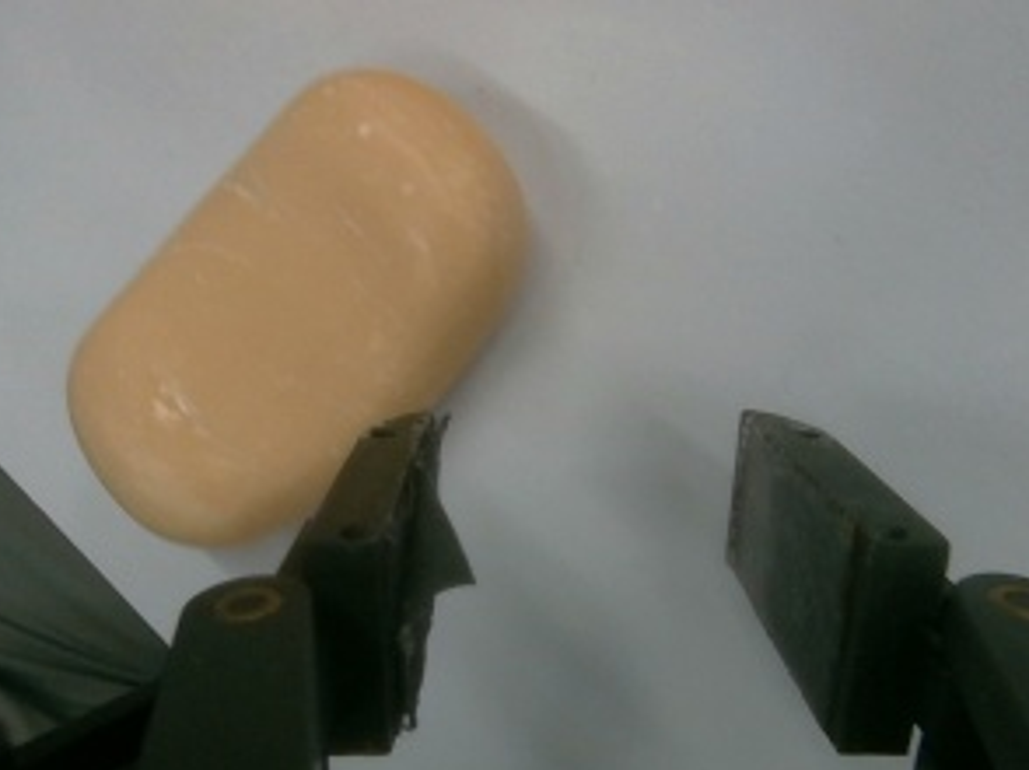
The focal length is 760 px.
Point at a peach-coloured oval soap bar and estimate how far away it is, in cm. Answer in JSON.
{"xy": [302, 299], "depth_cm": 13.5}
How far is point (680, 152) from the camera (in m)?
0.140
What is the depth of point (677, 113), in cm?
14.0
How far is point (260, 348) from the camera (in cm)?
13.6
